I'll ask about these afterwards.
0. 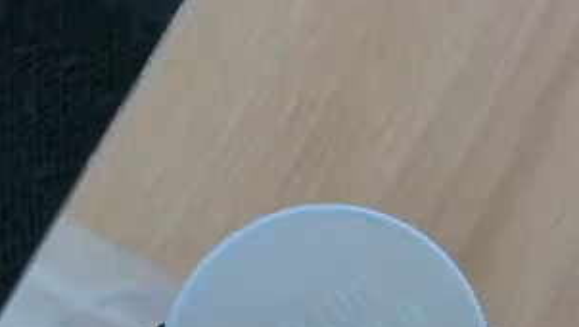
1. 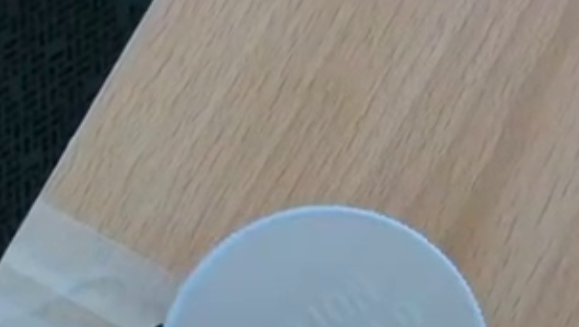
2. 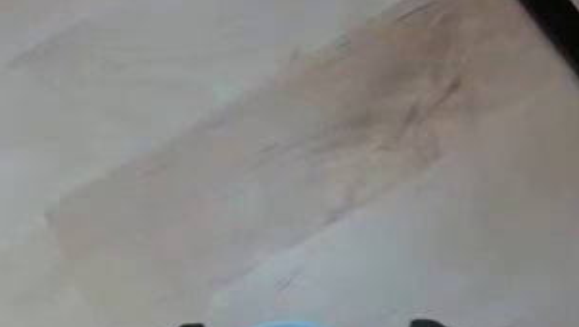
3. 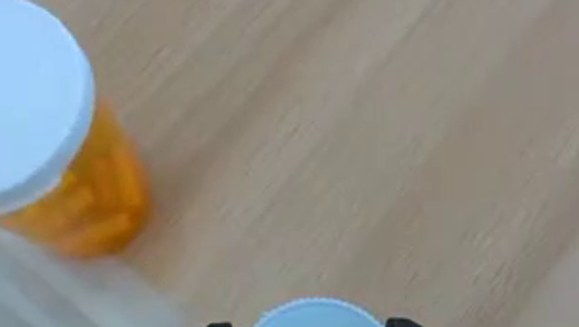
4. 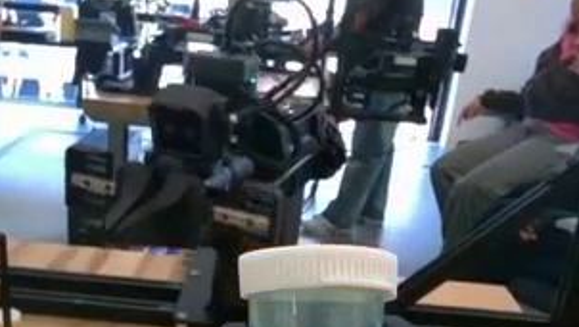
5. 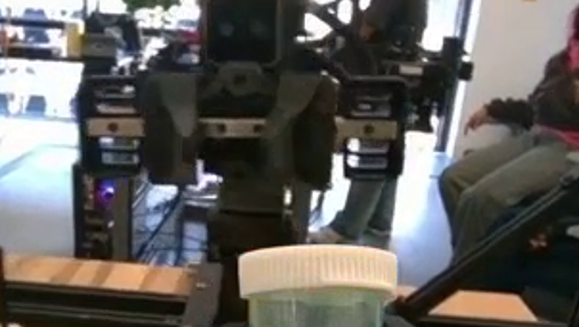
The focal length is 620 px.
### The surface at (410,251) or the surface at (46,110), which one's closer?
the surface at (410,251)

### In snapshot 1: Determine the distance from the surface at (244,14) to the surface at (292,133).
3.4 centimeters

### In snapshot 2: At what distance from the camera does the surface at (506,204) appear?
16.5 centimeters

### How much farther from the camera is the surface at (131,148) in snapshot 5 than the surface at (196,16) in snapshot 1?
19.2 centimeters

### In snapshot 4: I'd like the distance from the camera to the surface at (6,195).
324.2 centimeters

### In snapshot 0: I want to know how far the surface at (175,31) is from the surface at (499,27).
8.7 centimeters

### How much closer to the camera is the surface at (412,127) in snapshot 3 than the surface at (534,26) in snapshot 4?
415.4 centimeters

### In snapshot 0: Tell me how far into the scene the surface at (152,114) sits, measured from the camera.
16.4 centimeters

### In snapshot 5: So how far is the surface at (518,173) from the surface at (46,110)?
323.4 centimeters

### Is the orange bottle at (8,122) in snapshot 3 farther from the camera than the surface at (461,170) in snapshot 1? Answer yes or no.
no

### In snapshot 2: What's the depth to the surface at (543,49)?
17.9 centimeters

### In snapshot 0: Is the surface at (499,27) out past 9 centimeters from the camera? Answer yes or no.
yes

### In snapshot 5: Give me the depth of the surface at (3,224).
306.4 centimeters

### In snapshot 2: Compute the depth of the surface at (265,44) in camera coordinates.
18.0 centimeters

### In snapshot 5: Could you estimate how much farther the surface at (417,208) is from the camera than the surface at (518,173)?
157.7 centimeters

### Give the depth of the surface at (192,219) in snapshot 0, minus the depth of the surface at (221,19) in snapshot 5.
-19.8 centimeters

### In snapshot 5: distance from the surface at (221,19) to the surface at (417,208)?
374.2 centimeters

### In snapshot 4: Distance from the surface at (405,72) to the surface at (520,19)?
247.6 centimeters

